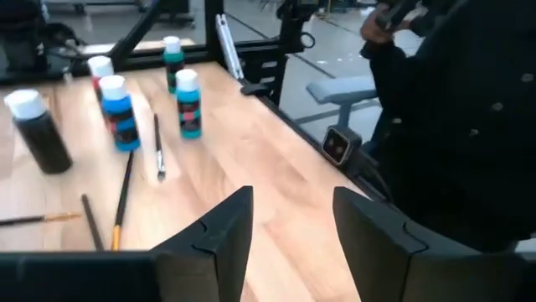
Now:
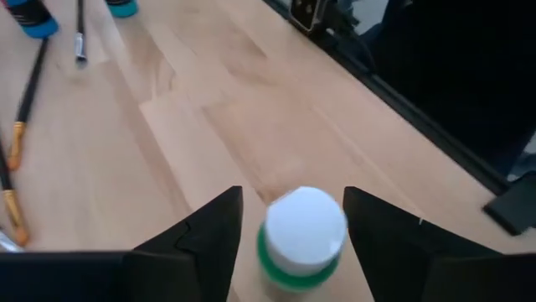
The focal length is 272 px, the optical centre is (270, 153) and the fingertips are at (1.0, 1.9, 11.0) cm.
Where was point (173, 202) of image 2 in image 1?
out of view
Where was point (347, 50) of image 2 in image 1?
[368, 181]
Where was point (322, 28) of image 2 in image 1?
[348, 163]
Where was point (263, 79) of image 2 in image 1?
[307, 201]
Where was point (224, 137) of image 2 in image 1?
[284, 251]
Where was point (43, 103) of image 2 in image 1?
[132, 209]
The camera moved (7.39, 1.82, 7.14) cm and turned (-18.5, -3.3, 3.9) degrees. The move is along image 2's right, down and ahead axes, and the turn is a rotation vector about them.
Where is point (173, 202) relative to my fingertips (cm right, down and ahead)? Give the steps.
In image 1: out of view, so can't triangulate
Depth ~ 19.7 cm
Right of the camera = (x - centre x) * depth / focal length = (173 - 270) * 19.7 / 272 = -7.0 cm
Down from the camera = (y - centre y) * depth / focal length = (202 - 153) * 19.7 / 272 = 3.5 cm
From the fingertips = (right, down, depth) - fingertips = (-7.0, 3.5, 19.7) - (1.0, 1.9, 11.0) = (-8.0, 1.6, 8.7) cm
Would closing now pinch that exact spot? no
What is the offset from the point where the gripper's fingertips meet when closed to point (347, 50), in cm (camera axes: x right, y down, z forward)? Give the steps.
In image 1: (368, 181)
Lens distortion: small
With the camera's turn undone = (368, 181) rotated by (18.5, 3.3, -3.9) degrees = (387, 84)
Shift in x = 387 - 347 = 40 px
Pixels from centre = 387 - 270 = 117 px
Depth = (focal length * move right - pixels from centre * move ahead) / shift = (272 * 7.39 - 117 * 7.14) / 40 = (2010.08 - 835.38) / 40 = 1174.7 / 40 = 29.4 cm
Right of the camera ~ 8.5 cm
Down from the camera ~ -11.2 cm
From the fingertips = (right, down, depth) - fingertips = (8.5, -11.2, 29.4) - (1.0, 1.9, 11.0) = (7.5, -13.1, 18.4) cm
Would closing now pinch that exact spot? no
